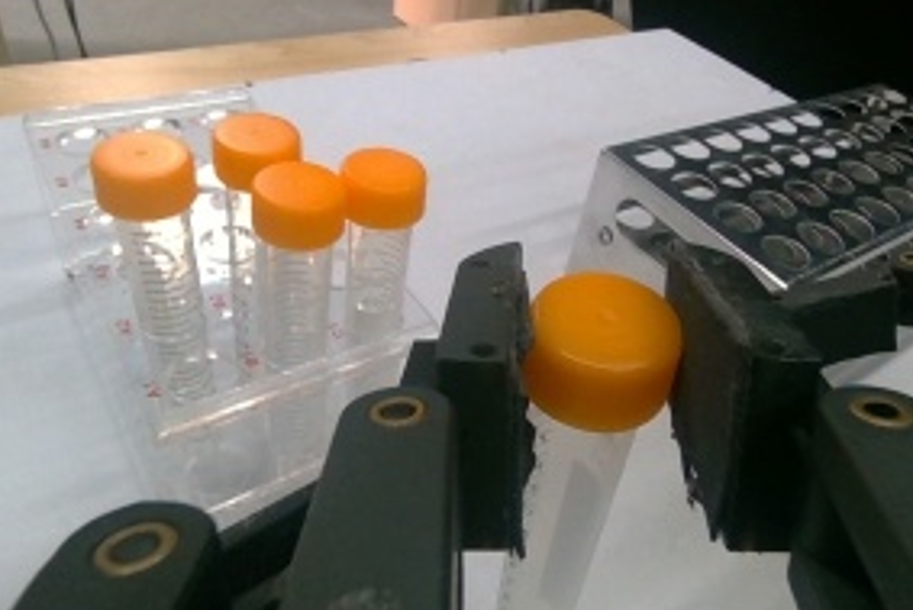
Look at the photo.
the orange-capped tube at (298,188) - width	1.6 cm
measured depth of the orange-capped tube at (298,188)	15.4 cm
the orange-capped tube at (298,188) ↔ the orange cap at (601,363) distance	9.1 cm
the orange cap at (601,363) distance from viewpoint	9.4 cm
